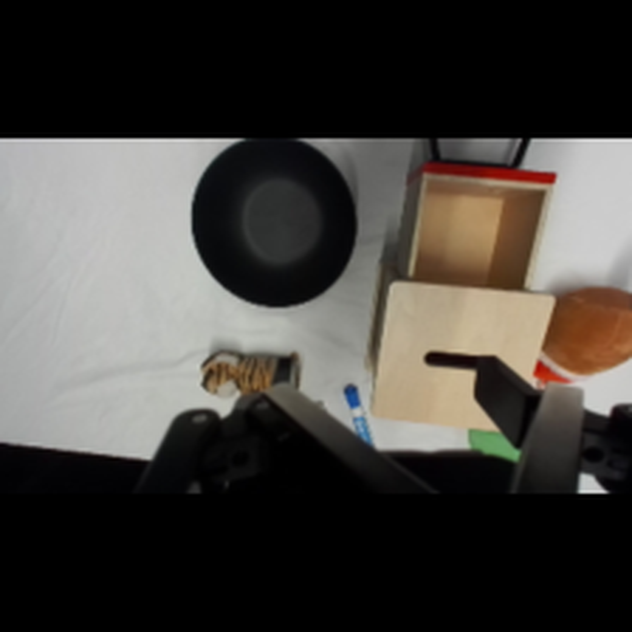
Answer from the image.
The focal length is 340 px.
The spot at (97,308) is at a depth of 47.3 centimeters.
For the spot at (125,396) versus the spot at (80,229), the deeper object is the spot at (125,396).
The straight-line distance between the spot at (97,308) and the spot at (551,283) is 59.4 centimeters.
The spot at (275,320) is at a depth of 45.8 centimeters.
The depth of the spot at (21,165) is 41.7 centimeters.
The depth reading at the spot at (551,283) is 41.6 centimeters.
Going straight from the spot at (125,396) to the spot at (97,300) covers 15.2 centimeters.
